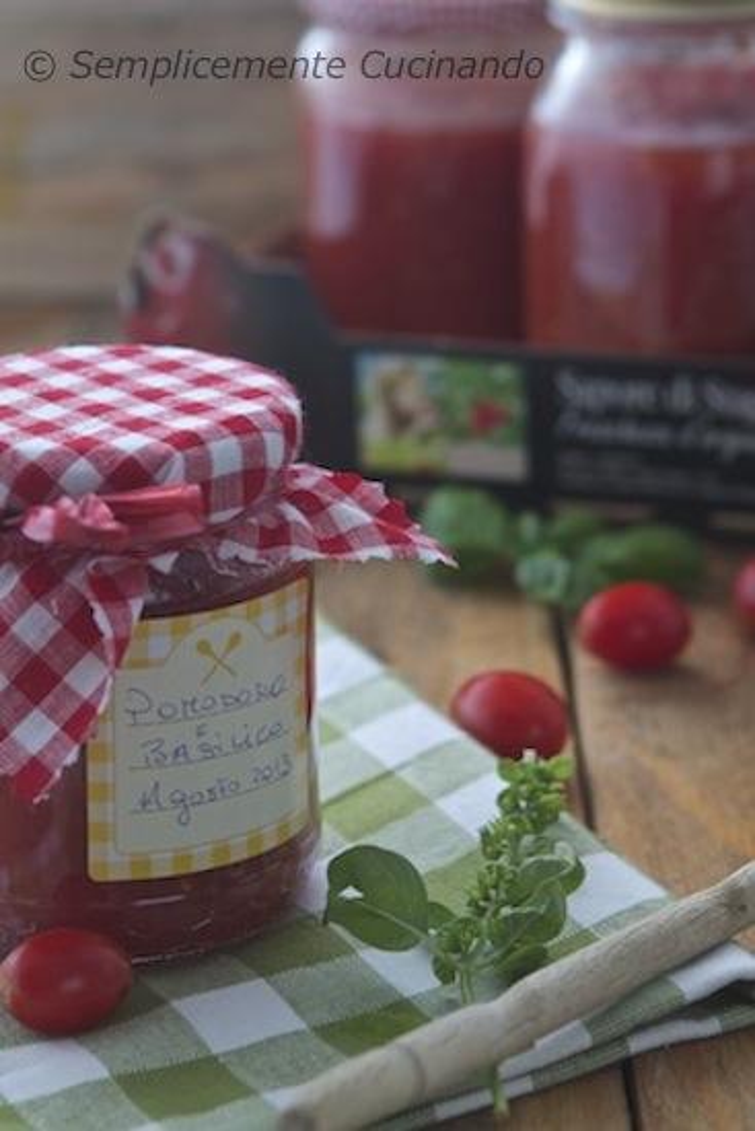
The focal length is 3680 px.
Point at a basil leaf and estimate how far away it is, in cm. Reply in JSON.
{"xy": [646, 556], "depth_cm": 110.4}
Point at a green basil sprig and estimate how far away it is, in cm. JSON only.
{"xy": [558, 550], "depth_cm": 111.6}
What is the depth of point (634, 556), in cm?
110.1
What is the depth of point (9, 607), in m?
0.84
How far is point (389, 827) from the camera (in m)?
0.93
